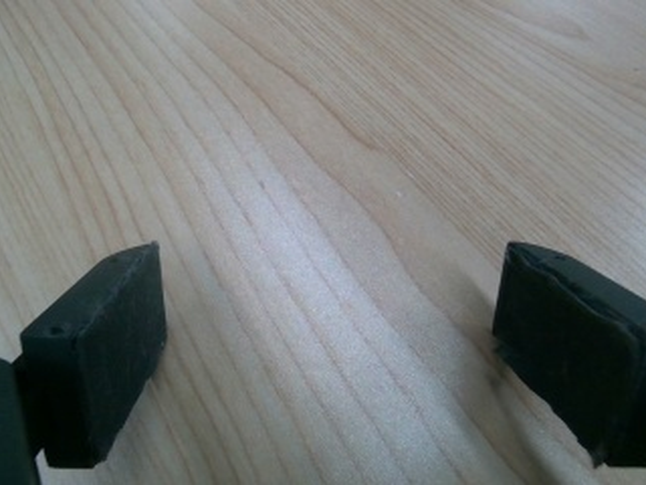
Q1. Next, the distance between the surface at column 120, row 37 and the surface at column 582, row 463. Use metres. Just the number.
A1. 0.181

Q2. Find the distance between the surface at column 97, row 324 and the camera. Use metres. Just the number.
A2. 0.062

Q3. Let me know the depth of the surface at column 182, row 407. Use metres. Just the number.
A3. 0.093

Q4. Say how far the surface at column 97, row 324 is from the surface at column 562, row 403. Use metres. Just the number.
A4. 0.073

